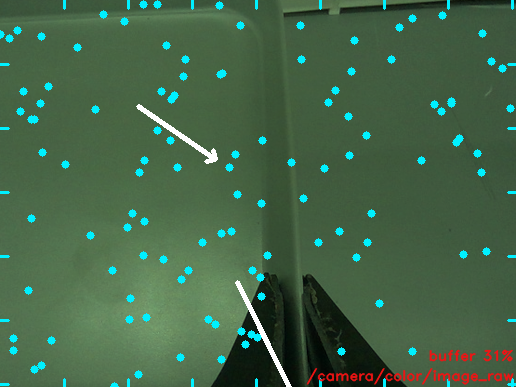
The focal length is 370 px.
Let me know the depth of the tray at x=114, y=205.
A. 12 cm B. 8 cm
A. 12 cm
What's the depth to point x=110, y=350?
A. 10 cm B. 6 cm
A. 10 cm
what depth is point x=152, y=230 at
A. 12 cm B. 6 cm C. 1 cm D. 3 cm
A. 12 cm
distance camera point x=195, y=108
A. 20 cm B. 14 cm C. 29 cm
B. 14 cm
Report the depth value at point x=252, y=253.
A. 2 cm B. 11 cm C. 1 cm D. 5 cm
B. 11 cm
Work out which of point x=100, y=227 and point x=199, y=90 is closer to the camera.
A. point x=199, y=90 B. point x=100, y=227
B. point x=100, y=227
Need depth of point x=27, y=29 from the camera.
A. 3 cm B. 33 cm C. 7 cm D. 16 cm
D. 16 cm
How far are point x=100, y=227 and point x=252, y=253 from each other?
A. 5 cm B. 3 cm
A. 5 cm
